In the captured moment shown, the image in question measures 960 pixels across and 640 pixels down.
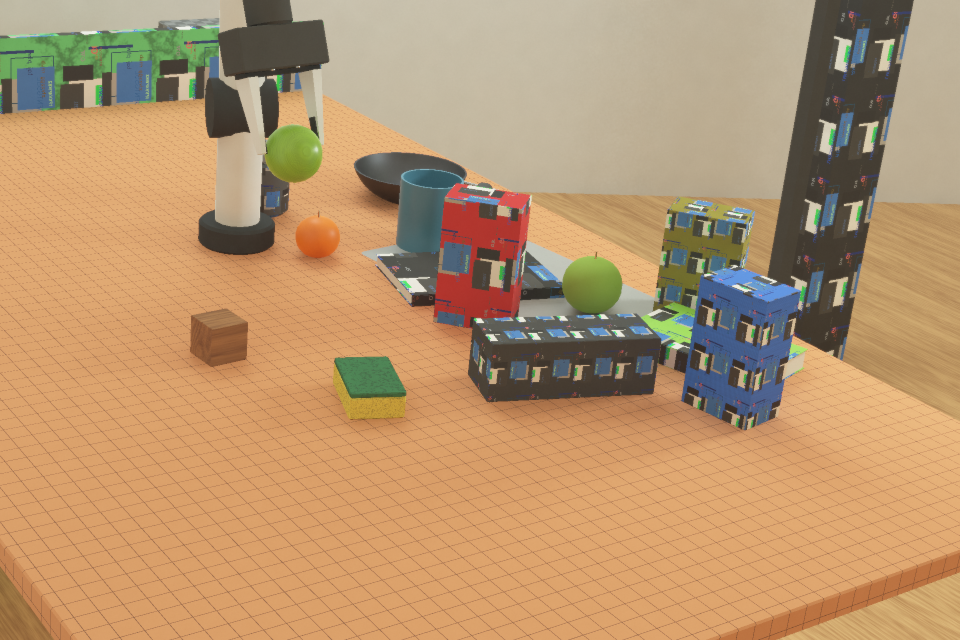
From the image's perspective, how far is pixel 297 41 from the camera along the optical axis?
1851 mm

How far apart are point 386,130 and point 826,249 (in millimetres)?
1395

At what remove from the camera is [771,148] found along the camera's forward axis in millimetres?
5201

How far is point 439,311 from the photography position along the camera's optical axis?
6.716ft

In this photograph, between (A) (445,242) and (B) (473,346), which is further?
(A) (445,242)

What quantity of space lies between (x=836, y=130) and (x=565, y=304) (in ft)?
5.724

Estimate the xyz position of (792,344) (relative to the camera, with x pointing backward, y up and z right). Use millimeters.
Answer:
(-2028, -31, 399)

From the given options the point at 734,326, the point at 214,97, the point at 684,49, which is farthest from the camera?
the point at 684,49

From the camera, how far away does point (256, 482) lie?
161.9 centimetres

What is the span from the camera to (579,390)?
187.8 cm

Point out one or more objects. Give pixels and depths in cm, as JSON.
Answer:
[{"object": "cube", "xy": [219, 337], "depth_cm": 185.6}]

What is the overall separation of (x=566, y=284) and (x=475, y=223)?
184 mm

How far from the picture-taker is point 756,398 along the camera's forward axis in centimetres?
183.4

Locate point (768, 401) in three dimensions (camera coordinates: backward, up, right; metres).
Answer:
(-1.857, -0.095, 0.337)

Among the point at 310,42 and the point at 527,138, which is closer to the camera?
the point at 310,42

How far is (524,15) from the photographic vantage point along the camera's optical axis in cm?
486.0

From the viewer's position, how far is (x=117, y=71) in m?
2.827

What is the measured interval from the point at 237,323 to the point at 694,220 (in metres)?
0.621
